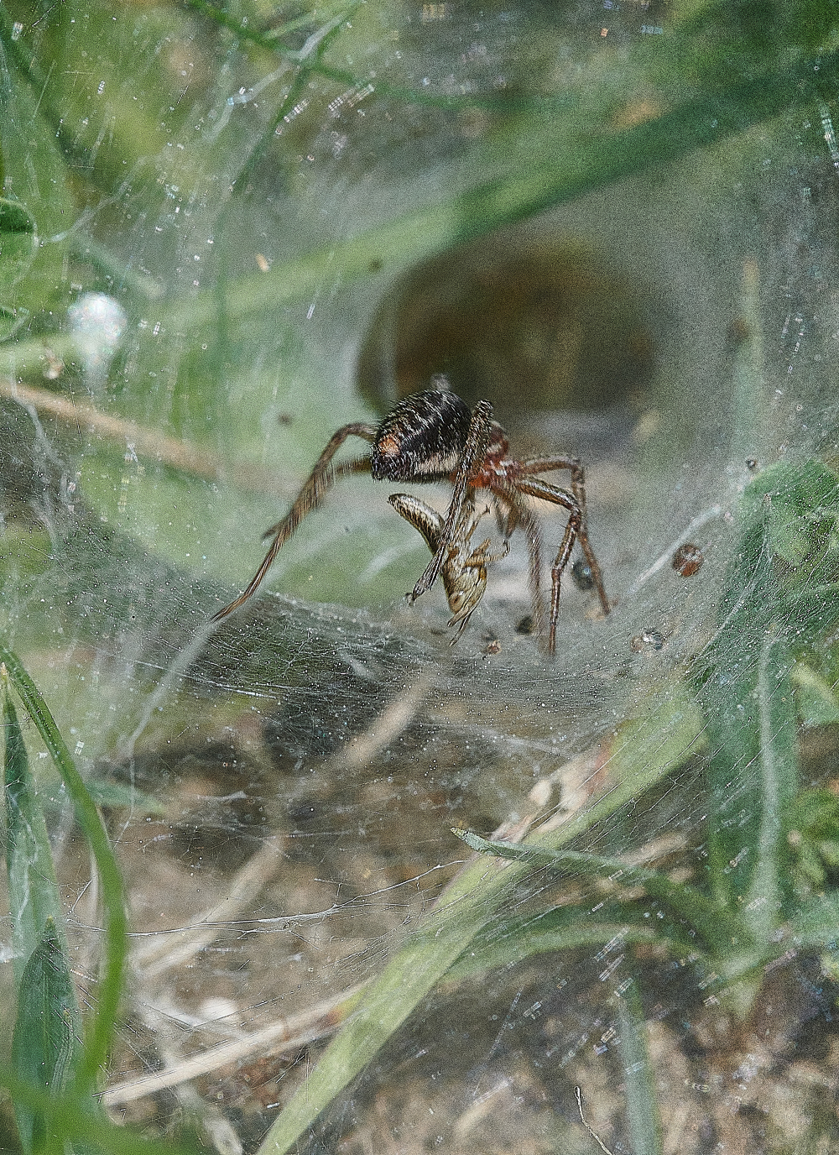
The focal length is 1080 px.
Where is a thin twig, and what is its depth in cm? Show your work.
Pixel: (245, 1047)
Endpoints: (101, 1101), (365, 985)
Size in the image = √((365 - 101)² + (1101 - 985)²) = 288 px
Actual size ≈ 2.1 cm
Distance = focal length × actual size / size in the image = 1080 × 2.1 / 288 = 7.9 cm
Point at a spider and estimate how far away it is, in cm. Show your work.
Pixel: (470, 470)
Endpoints: (314, 467), (584, 522)
Size in the image = √((584 - 314)² + (522 - 467)²) = 276 px
Actual size ≈ 2.4 cm
Distance = focal length × actual size / size in the image = 1080 × 2.4 / 276 = 9.4 cm
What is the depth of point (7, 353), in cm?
8.9
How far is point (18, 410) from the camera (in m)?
0.088
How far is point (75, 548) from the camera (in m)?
0.087
